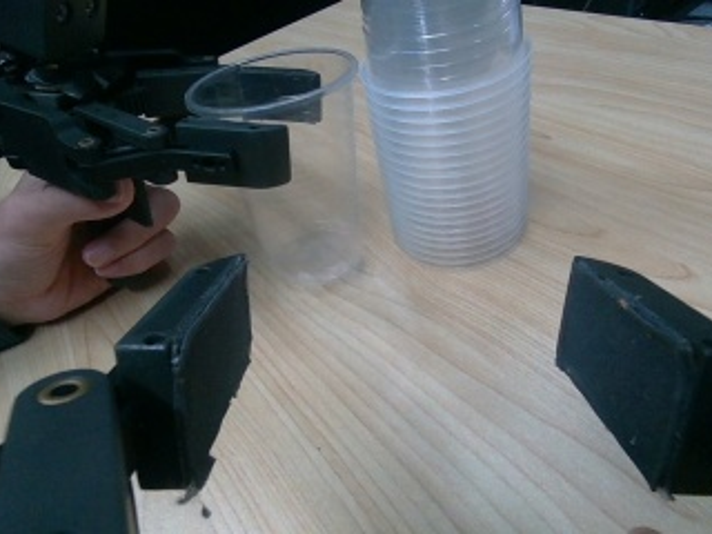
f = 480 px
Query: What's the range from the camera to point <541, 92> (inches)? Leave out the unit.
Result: 13.7
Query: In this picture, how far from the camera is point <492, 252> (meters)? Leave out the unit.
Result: 0.231
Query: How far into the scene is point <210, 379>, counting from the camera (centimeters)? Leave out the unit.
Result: 7.9
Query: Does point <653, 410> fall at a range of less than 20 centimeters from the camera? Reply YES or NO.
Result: YES.
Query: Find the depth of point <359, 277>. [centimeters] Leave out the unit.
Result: 24.7
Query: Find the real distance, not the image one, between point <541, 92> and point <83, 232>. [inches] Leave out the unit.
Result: 12.2
